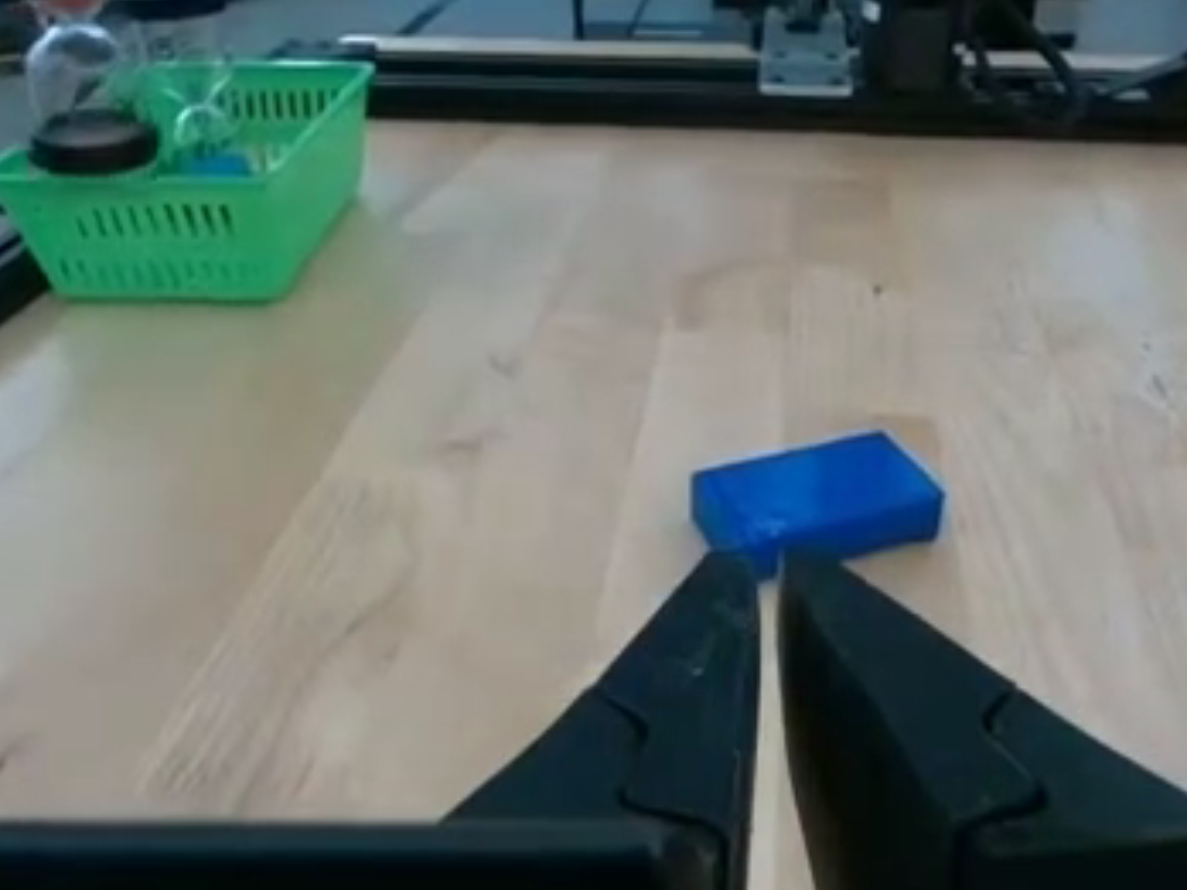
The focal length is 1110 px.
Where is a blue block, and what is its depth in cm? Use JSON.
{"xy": [840, 499], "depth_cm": 29.8}
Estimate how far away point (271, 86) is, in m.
0.510
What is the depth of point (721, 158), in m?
0.564
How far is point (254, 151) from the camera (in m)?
0.516
